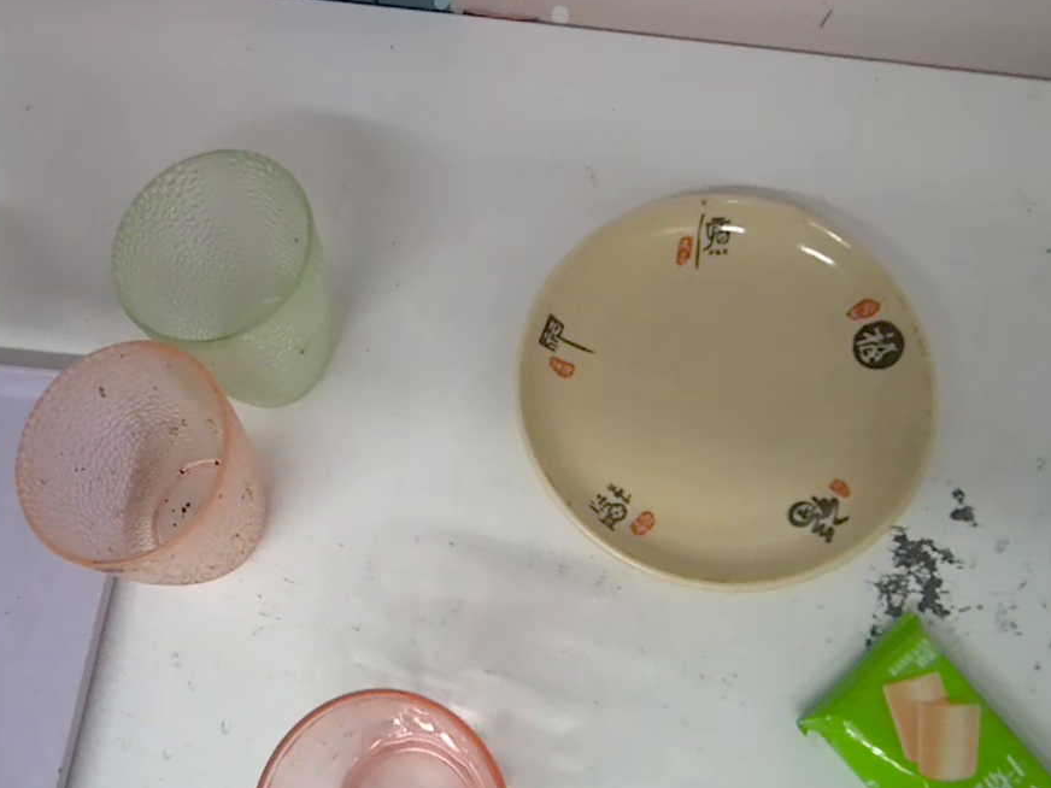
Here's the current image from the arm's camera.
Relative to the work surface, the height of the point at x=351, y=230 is 0.0 inches.
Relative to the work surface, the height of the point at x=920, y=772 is 0.7 inches.
